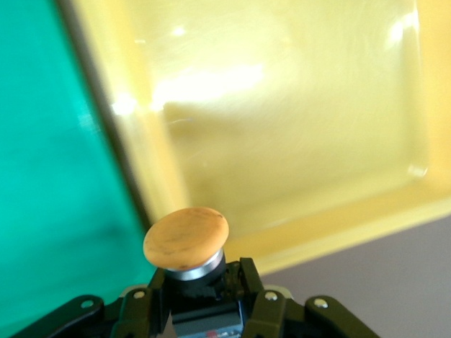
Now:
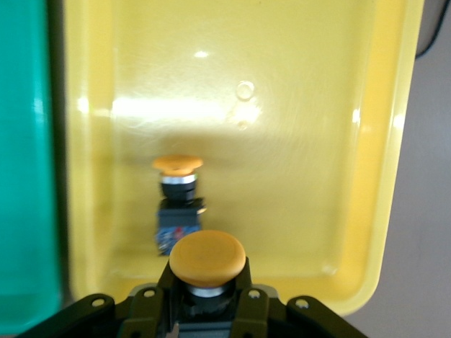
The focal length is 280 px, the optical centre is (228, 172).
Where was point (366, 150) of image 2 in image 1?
[433, 24]
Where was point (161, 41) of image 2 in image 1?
out of view
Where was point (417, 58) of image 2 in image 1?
out of view
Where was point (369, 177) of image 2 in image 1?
[445, 54]
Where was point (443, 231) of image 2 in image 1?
out of view
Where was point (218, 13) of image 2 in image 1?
out of view
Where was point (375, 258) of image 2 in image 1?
out of view
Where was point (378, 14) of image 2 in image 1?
out of view
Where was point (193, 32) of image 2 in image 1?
out of view
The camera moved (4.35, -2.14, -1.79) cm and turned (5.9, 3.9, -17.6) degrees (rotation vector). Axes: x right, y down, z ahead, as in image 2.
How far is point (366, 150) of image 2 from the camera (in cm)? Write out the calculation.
Match in image 1: (433, 24)
Lens distortion: small
Without the rotation = (433, 24) rotated by (-5.9, -3.9, 17.6) degrees = (426, 124)
Disparity in x = 426 - 366 = 60 px
Pixels from centre = 426 - 228 = 198 px
Depth = (focal length * move right - pixels from centre * move ahead) / disparity = (280 * 4.35 - 198 * (-1.79)) / 60 = (1218 - (-354.42)) / 60 = 1572.42 / 60 = 26.2 cm
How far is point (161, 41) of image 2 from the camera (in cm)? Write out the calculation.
Match in image 1: out of view, so can't triangulate
Estimated depth: about 22.5 cm
